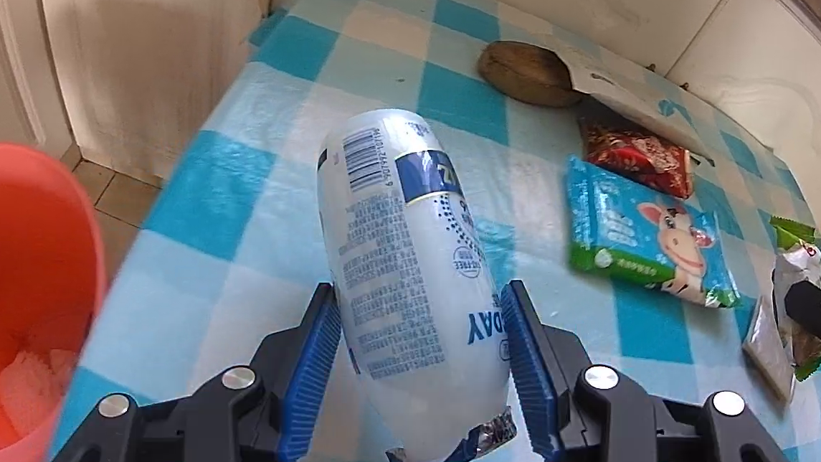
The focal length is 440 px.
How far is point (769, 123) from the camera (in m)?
0.438
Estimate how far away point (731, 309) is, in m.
0.221
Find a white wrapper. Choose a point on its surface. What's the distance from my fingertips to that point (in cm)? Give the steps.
Where the fingertips would meet: at (419, 298), depth ~ 13.1 cm
White wrapper: at (409, 280), depth ~ 9.9 cm
Forward = object depth - fingertip depth = 9.9 - 13.1 = -3.2 cm
Right of the fingertips ~ -0.2 cm
Down from the fingertips ~ -1.3 cm
Distance = sqrt(forward**2 + right**2 + down**2) = sqrt((-3.2)**2 + (-0.2)**2 + (-1.3)**2) = 3.5 cm
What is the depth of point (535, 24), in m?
0.380
